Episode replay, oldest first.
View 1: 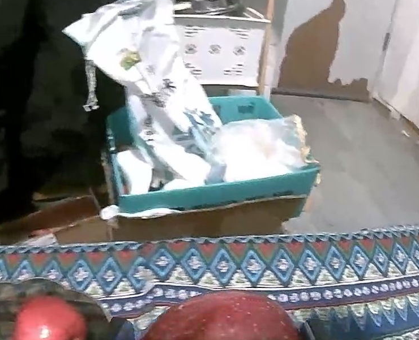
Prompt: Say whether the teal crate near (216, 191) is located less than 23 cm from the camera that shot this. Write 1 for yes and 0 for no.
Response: 0

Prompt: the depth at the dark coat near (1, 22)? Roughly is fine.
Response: 42 cm.

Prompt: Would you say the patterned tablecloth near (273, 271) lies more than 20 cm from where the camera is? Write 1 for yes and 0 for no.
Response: 1

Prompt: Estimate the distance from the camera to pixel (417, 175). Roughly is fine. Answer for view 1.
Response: 130 cm.

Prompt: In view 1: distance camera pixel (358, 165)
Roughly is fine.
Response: 129 cm.

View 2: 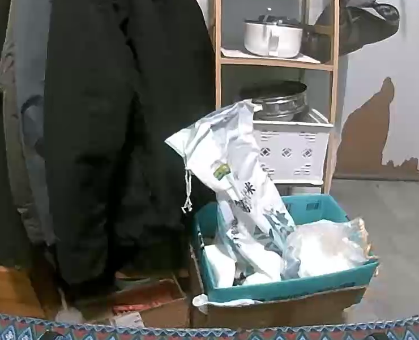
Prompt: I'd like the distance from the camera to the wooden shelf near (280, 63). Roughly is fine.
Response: 79 cm.

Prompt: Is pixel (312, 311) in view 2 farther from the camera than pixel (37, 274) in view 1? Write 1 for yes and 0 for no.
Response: 1

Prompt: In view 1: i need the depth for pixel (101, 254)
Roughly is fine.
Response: 38 cm.

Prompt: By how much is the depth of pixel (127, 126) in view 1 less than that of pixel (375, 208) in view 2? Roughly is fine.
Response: 85 cm.

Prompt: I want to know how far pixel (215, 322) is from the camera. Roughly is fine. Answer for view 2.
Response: 61 cm.

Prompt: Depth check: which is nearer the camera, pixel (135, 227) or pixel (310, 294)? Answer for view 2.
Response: Pixel (310, 294).

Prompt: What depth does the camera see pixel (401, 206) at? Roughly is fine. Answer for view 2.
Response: 155 cm.

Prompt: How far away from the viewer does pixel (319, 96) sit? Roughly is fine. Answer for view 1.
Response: 180 cm.

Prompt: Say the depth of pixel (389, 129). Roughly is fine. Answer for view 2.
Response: 170 cm.

